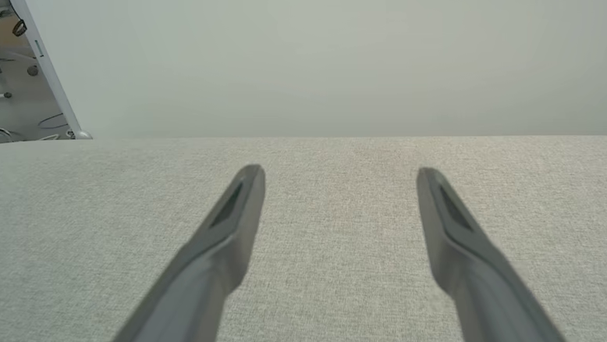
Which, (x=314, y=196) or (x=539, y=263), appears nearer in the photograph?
(x=539, y=263)

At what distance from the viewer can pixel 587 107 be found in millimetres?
558

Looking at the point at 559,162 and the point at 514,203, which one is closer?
the point at 514,203

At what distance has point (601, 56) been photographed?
51.3cm

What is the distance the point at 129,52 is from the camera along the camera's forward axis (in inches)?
29.68

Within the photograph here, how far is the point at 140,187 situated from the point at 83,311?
0.154 metres

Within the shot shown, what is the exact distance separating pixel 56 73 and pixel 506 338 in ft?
3.262

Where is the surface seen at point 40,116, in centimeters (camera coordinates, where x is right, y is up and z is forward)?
(-126.1, 26.2, 187.7)

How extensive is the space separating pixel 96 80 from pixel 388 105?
614 millimetres

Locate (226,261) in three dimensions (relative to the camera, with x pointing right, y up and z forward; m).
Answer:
(-0.016, -0.019, 0.084)

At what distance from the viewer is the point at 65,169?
47.3cm

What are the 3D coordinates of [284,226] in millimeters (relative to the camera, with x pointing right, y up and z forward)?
(-15, -46, 327)

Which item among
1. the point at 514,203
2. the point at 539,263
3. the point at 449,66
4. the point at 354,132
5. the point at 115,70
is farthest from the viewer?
the point at 115,70

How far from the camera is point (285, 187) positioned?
379 millimetres

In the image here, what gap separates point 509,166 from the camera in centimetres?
37.3

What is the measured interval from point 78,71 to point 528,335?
948 millimetres

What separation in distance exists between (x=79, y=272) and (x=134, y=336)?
0.292 metres

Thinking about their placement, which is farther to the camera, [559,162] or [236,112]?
[236,112]

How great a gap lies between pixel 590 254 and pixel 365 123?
456mm

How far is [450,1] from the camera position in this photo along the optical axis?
53.4 cm

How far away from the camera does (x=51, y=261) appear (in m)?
0.328

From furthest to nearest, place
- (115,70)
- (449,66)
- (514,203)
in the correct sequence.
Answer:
(115,70) > (449,66) > (514,203)

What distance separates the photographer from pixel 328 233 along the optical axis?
31.2cm
